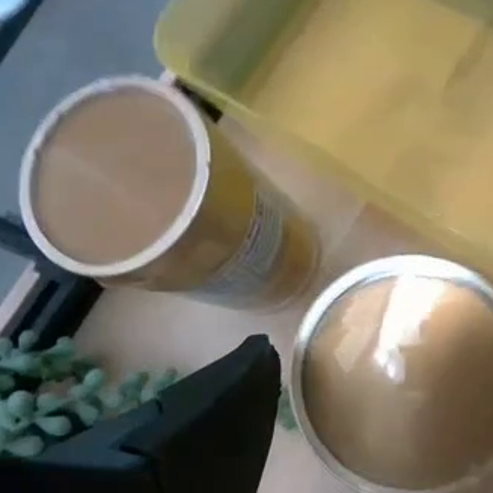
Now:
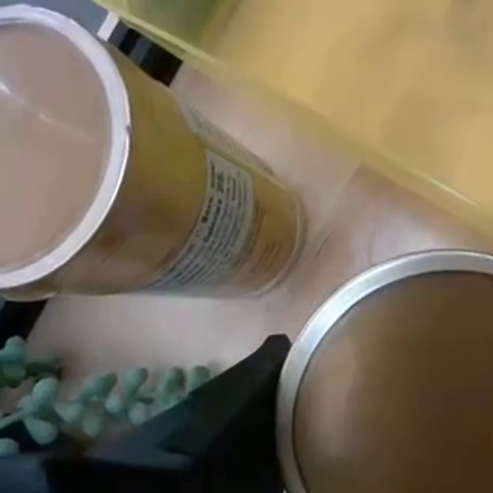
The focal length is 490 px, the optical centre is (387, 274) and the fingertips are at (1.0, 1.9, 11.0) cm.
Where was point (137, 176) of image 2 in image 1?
[209, 198]
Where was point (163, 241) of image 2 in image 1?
[220, 250]
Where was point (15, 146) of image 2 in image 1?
[121, 173]
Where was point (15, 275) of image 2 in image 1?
[112, 267]
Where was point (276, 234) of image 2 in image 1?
[298, 256]
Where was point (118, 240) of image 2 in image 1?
[191, 245]
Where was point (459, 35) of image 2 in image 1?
[455, 102]
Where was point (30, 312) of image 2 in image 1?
[76, 317]
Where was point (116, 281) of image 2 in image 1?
[181, 280]
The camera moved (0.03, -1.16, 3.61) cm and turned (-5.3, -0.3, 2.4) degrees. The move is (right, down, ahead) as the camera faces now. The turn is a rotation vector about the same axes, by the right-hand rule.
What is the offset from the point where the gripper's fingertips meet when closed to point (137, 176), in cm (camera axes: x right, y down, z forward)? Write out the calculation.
Match in image 1: (209, 198)
Lens distortion: small
With the camera's turn undone = (209, 198) rotated by (5.3, 0.3, -2.4) degrees = (205, 159)
Disparity in x = 205 − 137 = 68 px
Pixels from centre = 205 − 387 = -182 px
Depth = (focal length × move right − pixels from centre × move ahead) / disparity = (490 × 0.03 − (-182) × 3.61) / 68 = (14.7 − (-657.02)) / 68 = 671.72 / 68 = 9.9 cm
Right of the camera = (x − centre x) × depth / focal length = (137 − 387) × 9.9 / 490 = -5.1 cm
Down from the camera = (y − centre y) × depth / focal length = (176 − 274) × 9.9 / 490 = -2.0 cm
From the fingertips = (right, down, depth) − fingertips = (-5.1, -2.0, 9.9) − (1.0, 1.9, 11.0) = (-6.1, -3.9, -1.1) cm
Would the fingertips close on that exact spot? no
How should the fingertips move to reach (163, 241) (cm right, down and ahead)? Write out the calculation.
Match in image 1: (220, 250)
Lens distortion: small
With the camera's turn undone = (220, 250) rotated by (5.3, 0.3, -2.4) degrees = (220, 211)
Disparity in x = 220 − 163 = 57 px
Pixels from centre = 220 − 387 = -167 px
Depth = (focal length × move right − pixels from centre × move ahead) / disparity = (490 × 0.03 − (-167) × 3.61) / 57 = (14.7 − (-602.87)) / 57 = 617.57 / 57 = 10.8 cm
Right of the camera = (x − centre x) × depth / focal length = (163 − 387) × 10.8 / 490 = -4.9 cm
Down from the camera = (y − centre y) × depth / focal length = (241 − 274) × 10.8 / 490 = -0.7 cm
From the fingertips = (right, down, depth) − fingertips = (-4.9, -0.7, 10.8) − (1.0, 1.9, 11.0) = (-5.9, -2.6, -0.2) cm
Would the fingertips close on that exact spot? no
